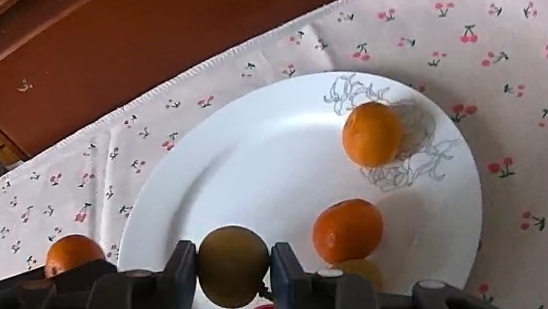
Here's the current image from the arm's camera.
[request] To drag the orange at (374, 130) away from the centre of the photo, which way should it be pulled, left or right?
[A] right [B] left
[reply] [A] right
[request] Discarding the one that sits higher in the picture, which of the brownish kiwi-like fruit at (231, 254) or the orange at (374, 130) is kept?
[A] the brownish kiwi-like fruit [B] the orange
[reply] [A] the brownish kiwi-like fruit
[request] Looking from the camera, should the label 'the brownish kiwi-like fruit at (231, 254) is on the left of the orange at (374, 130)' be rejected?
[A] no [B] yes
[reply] [A] no
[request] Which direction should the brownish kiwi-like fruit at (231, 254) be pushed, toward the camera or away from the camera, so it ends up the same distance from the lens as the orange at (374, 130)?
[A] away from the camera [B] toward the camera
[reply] [A] away from the camera
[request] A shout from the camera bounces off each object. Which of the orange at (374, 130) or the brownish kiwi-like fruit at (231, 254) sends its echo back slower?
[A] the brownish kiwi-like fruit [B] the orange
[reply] [B] the orange
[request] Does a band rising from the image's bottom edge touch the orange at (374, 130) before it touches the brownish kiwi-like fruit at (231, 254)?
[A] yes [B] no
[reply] [B] no
